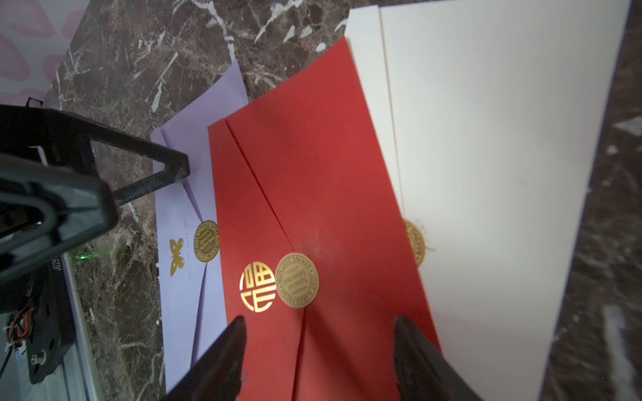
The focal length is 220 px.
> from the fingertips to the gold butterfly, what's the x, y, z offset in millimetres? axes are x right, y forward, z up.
-106, 72, 9
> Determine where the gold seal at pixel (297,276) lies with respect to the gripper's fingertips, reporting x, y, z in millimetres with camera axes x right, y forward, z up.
-12, 27, 12
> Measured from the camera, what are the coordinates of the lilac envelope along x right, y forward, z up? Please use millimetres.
-87, 155, -65
